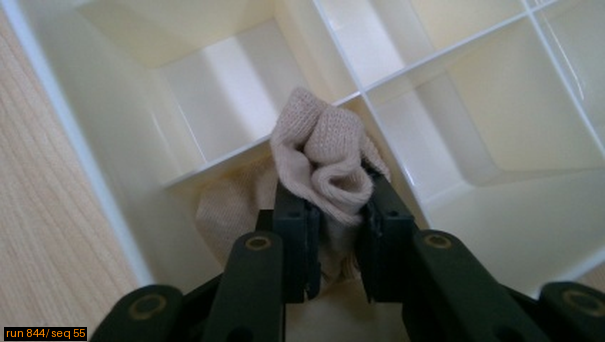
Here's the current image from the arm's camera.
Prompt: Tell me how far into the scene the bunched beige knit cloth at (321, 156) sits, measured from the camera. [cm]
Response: 8.8

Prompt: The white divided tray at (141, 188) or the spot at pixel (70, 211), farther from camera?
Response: spot at pixel (70, 211)

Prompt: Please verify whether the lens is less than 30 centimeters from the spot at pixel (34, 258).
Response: yep

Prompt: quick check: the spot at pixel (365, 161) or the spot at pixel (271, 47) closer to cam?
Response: spot at pixel (365, 161)

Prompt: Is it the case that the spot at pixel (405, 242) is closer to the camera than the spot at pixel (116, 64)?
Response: yep

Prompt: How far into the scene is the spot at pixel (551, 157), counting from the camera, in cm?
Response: 11.6

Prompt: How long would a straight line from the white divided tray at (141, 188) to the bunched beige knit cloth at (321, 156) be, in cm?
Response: 4.7

